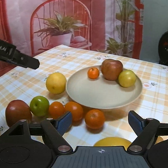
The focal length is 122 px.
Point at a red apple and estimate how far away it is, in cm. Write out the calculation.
Location: (112, 70)
Opposite edges: (100, 67), (121, 72)
Size in the image = √((121 - 100)² + (72 - 67)²) = 22 px
Real size ≈ 6.0 cm
Depth = focal length × real size / size in the image = 122 × 6.0 / 22 = 33.3 cm
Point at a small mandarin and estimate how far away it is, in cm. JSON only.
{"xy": [93, 73], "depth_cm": 35.3}
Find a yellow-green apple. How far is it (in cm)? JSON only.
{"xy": [127, 78], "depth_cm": 30.4}
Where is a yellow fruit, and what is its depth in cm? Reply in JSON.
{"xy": [112, 141], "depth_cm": 15.1}
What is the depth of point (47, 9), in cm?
57.5
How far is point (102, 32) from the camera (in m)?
0.840
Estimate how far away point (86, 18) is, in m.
0.727
